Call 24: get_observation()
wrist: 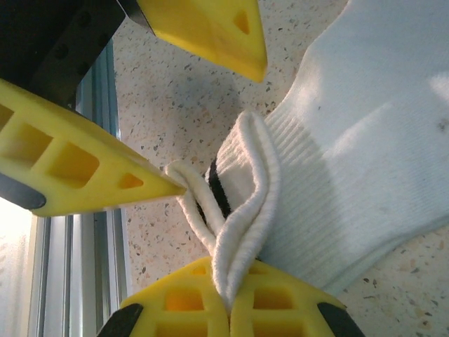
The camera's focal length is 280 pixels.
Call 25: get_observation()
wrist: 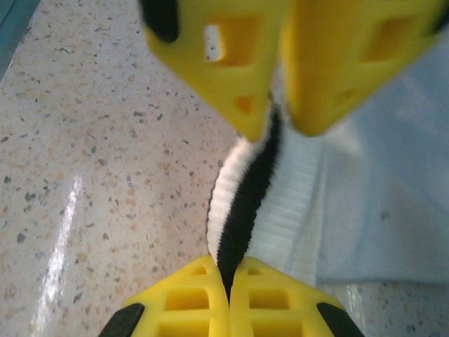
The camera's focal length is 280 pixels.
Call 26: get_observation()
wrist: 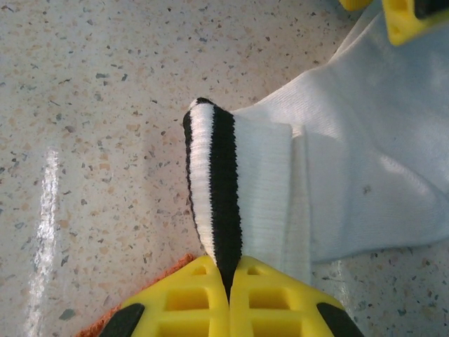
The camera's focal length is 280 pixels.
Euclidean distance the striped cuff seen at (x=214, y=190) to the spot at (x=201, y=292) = 1.2 inches
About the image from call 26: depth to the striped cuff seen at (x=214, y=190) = 3.5 inches
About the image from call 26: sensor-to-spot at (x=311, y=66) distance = 5.8 inches
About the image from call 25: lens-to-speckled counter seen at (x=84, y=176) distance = 4.6 inches
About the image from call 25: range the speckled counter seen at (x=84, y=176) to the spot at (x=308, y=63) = 3.9 inches
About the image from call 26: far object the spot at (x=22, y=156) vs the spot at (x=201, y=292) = the spot at (x=22, y=156)
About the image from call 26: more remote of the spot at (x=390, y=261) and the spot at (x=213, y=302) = the spot at (x=390, y=261)
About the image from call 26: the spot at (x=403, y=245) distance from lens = 4.8 inches
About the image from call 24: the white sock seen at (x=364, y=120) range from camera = 4.1 inches
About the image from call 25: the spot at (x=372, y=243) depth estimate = 4.7 inches
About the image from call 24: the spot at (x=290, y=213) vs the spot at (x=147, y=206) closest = the spot at (x=290, y=213)
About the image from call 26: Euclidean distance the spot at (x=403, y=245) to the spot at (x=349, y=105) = 2.8 inches
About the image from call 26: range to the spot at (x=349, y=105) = 5.4 inches
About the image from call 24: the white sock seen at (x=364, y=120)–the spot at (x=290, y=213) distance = 1.8 inches
